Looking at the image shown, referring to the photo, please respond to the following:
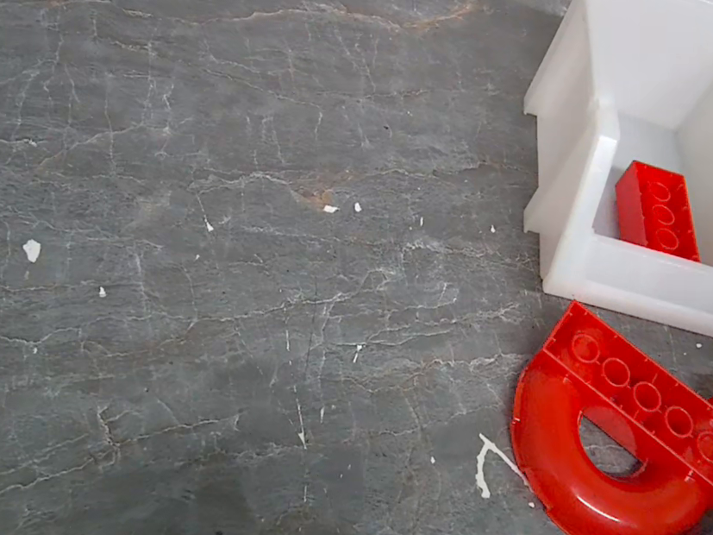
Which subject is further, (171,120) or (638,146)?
(638,146)

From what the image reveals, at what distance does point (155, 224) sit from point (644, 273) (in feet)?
0.724

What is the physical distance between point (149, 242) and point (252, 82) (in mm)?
114

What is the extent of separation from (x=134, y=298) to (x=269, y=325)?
0.056 meters

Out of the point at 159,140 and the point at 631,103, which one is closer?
the point at 159,140

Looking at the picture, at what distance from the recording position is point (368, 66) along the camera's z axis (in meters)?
0.360

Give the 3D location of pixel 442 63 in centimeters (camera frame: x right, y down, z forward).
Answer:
(5.6, -11.9, 37.7)

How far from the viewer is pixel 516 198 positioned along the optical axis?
32.3 centimetres

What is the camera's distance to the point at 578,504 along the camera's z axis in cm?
21.8

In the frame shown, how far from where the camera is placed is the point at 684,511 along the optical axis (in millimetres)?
220

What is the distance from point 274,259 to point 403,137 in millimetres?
109

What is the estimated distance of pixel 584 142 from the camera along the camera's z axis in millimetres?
251

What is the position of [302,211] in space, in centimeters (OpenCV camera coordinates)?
(-2.5, -2.4, 28.9)

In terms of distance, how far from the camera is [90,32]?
12.98 inches

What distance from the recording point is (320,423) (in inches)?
9.10

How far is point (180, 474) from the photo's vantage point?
21.1cm

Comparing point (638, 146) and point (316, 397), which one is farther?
point (638, 146)

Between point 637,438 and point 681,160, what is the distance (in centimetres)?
20.5

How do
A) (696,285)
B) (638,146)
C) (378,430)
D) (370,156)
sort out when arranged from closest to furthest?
(378,430), (696,285), (370,156), (638,146)

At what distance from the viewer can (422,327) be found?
26.5cm

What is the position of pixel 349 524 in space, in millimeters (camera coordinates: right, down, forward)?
(-2, 90, 211)

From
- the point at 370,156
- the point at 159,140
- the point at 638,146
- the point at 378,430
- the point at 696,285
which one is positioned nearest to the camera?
the point at 378,430

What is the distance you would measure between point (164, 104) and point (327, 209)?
0.325 feet
